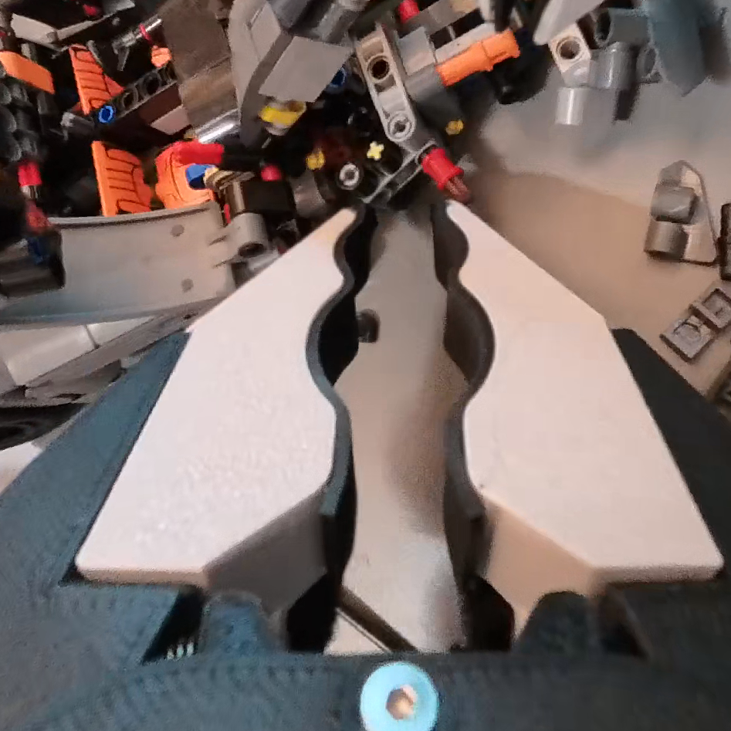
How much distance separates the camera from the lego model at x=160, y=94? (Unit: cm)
It's roughly 15.5 centimeters from the lens.
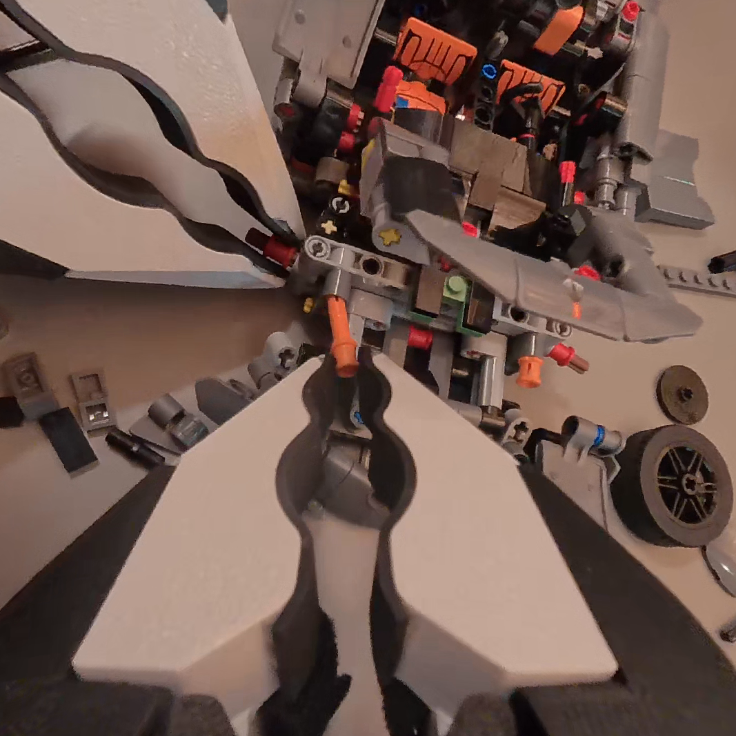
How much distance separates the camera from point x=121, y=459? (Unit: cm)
It's roughly 14.8 centimeters from the lens.
